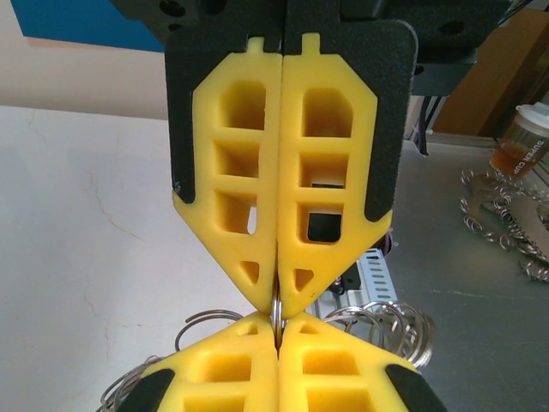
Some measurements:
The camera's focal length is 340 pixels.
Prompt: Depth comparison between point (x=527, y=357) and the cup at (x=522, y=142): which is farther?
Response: the cup at (x=522, y=142)

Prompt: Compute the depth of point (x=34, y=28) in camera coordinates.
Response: 59.3 cm

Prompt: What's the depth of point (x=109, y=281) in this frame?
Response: 41.8 cm

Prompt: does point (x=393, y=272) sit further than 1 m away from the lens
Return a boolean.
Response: false

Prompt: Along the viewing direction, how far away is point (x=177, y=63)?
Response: 7.1 cm

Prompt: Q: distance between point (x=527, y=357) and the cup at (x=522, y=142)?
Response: 42.9 cm

